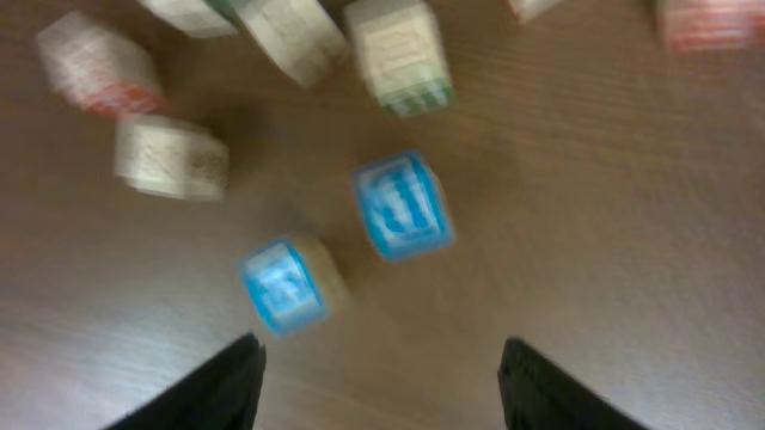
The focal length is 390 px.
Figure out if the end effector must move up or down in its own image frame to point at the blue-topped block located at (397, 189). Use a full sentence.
The gripper, to aim squarely at the blue-topped block located at (397, 189), must move in the image up.

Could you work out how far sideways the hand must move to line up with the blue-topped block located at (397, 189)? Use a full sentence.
The lateral offset of the blue-topped block located at (397, 189) from the gripper fingertips is 0.3 inches to the right.

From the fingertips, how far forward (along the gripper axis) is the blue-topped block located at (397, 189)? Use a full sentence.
Measured along the approach axis, the fingertips are short of the blue-topped block located at (397, 189) by 2.8 inches.

